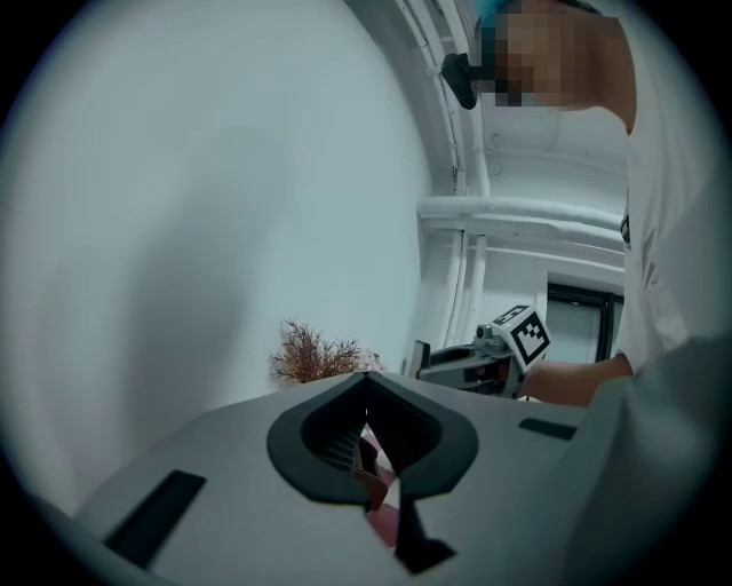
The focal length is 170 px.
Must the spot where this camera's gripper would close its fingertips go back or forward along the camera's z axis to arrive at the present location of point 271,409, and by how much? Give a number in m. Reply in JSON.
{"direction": "back", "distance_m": 0.044}

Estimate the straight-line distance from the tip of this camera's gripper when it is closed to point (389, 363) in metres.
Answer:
1.220

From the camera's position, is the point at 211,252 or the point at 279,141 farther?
the point at 279,141

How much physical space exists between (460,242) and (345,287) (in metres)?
1.149

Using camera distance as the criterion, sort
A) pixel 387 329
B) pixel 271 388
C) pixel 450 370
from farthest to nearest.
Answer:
pixel 387 329 → pixel 271 388 → pixel 450 370

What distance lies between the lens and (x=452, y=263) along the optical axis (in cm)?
131.0

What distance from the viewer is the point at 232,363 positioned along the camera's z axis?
0.341 metres

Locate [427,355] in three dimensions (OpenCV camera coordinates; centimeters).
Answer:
(8.3, 8.7, 21.9)

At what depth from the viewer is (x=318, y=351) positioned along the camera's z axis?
1.647 ft

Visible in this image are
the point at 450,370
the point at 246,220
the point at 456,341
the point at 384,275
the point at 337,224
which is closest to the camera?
the point at 450,370

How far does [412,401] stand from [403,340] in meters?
1.408

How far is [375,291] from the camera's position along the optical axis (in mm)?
876

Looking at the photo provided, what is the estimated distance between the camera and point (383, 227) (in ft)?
2.786

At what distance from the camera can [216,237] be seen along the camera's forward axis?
0.927 feet

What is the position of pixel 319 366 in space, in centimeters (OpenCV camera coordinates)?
(-13.2, 21.5, 46.2)

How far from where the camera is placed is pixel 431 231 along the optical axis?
1.506 metres

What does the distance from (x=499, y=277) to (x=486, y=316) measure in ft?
1.160

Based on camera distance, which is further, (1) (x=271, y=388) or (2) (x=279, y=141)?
(1) (x=271, y=388)

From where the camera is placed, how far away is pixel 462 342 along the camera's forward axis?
44.84 inches

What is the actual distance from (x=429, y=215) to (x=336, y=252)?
3.419 feet

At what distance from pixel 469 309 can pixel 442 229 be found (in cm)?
71.6

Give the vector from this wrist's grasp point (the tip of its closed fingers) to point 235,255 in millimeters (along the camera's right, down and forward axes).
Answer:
(-296, -132, 214)

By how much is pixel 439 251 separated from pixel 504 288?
2.238ft

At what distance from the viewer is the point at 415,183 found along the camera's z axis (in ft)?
3.785

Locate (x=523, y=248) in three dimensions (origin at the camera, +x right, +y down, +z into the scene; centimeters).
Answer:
(139.1, -37.8, 119.3)

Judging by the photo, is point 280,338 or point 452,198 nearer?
point 280,338

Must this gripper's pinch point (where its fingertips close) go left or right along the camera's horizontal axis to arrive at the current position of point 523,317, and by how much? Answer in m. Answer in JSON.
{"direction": "right", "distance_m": 0.198}
